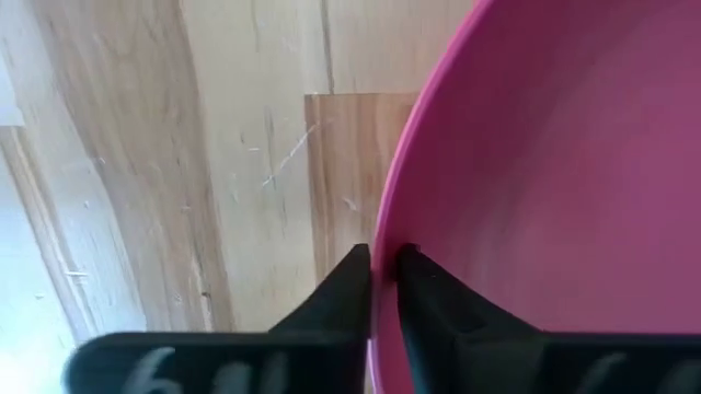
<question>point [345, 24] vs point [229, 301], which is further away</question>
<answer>The more distant is point [229, 301].</answer>
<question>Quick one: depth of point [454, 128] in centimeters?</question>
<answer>Looks like 10 centimeters.</answer>
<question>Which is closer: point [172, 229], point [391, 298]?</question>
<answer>The nearer one is point [391, 298].</answer>
